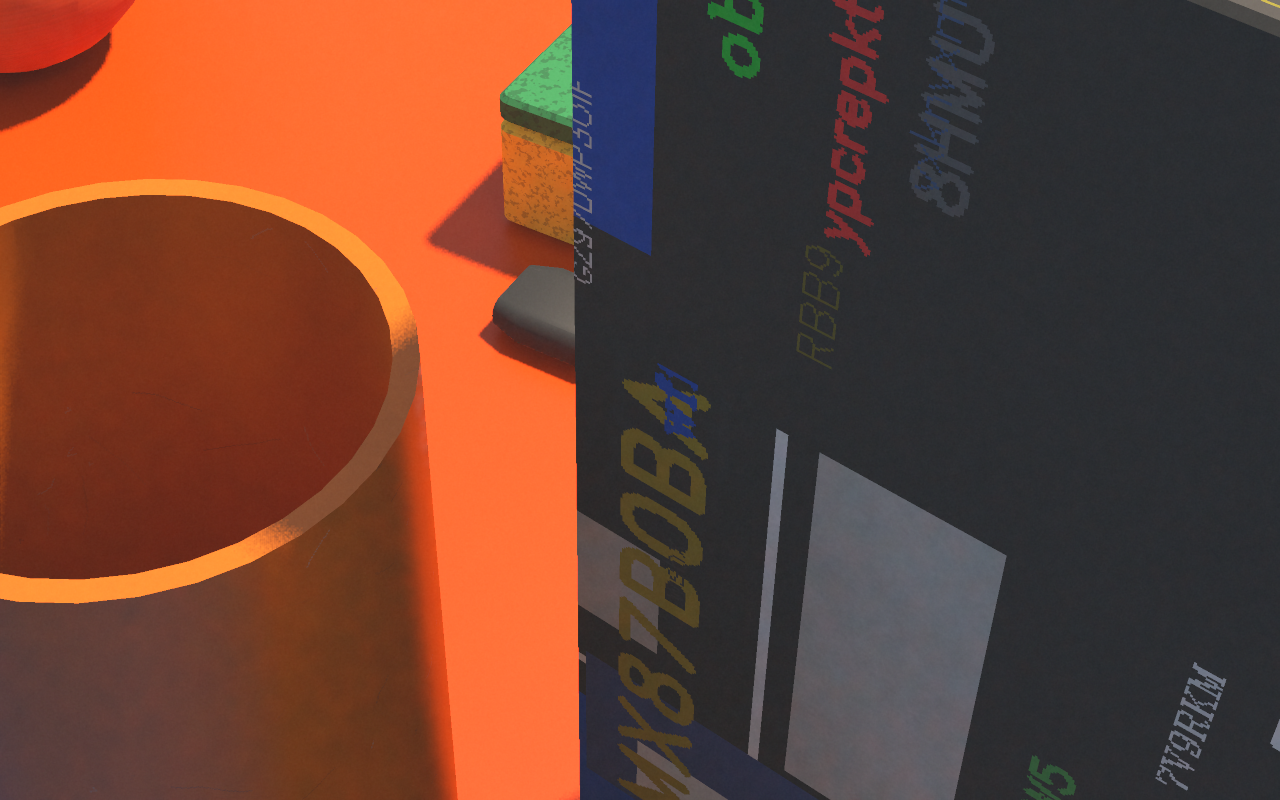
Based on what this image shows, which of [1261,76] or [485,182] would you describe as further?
[485,182]

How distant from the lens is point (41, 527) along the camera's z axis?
0.884 feet

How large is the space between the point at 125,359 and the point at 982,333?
12.0cm

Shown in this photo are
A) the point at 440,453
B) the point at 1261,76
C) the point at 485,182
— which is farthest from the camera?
the point at 485,182

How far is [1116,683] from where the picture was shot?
20.4cm

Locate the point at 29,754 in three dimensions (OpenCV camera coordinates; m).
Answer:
(-0.065, 0.038, 0.217)

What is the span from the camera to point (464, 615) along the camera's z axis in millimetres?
343

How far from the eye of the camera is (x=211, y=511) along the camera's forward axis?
281mm

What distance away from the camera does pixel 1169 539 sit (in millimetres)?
187

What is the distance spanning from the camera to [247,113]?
1.443ft

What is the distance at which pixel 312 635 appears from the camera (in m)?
0.21

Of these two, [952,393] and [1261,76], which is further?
[952,393]

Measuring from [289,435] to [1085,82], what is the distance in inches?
5.32

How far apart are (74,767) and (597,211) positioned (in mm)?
81

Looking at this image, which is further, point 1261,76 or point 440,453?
point 440,453

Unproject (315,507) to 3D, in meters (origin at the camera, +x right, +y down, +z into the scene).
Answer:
(-0.033, 0.011, 0.207)

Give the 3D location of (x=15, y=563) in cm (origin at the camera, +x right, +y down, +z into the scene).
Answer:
(-8.2, 2.1, 26.9)

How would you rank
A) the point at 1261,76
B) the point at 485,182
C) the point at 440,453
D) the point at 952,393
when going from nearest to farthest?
the point at 1261,76 < the point at 952,393 < the point at 440,453 < the point at 485,182

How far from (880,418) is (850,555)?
0.86 inches

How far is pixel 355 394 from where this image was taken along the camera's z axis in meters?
0.25

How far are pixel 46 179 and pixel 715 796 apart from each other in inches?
8.91

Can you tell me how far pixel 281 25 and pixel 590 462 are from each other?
251mm

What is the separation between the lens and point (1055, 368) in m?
0.18
